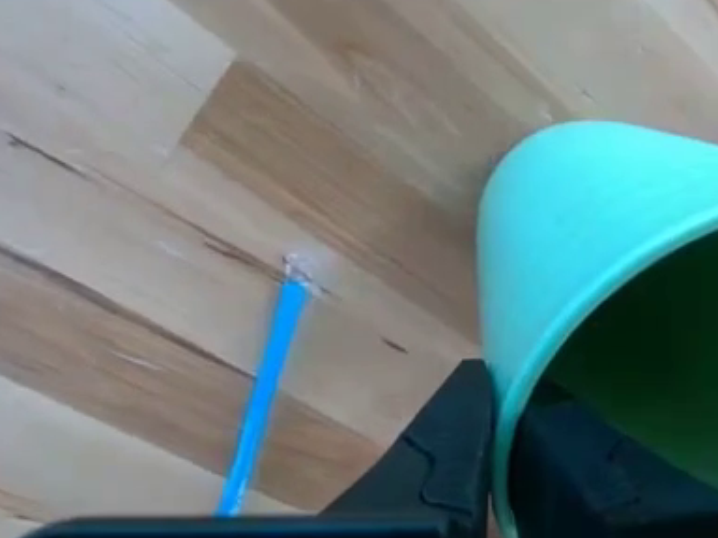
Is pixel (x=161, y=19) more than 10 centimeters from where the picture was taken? Yep.
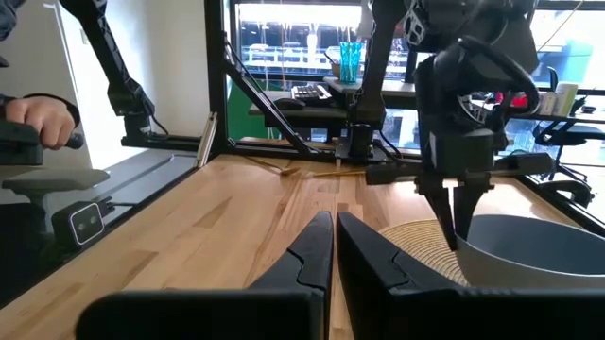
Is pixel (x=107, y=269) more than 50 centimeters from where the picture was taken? Nope.
